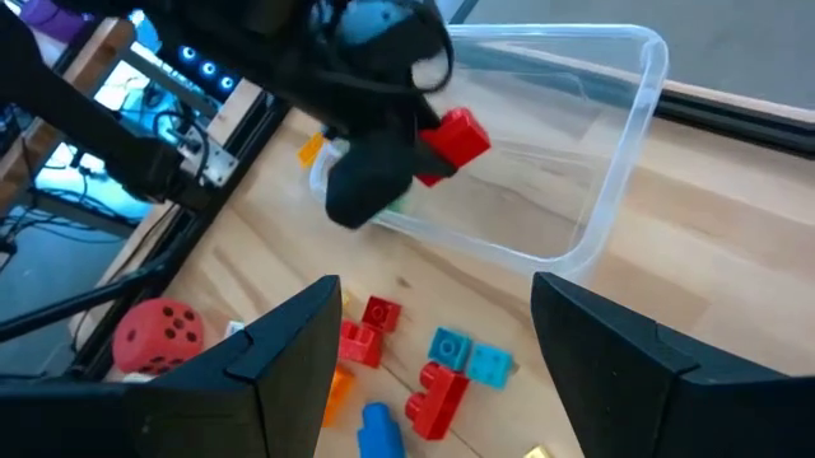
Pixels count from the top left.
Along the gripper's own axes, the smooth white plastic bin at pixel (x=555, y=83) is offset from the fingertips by 6.3 in to the right, 1.8 in up and 15.7 in forward.
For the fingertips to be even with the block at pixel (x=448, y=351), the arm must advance 9.2 in.
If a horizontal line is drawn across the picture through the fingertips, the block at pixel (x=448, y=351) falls below it.
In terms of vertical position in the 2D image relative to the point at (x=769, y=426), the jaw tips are further up.
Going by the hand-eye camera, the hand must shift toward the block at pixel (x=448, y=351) down.
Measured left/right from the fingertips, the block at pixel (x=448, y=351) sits 1.2 in to the right.
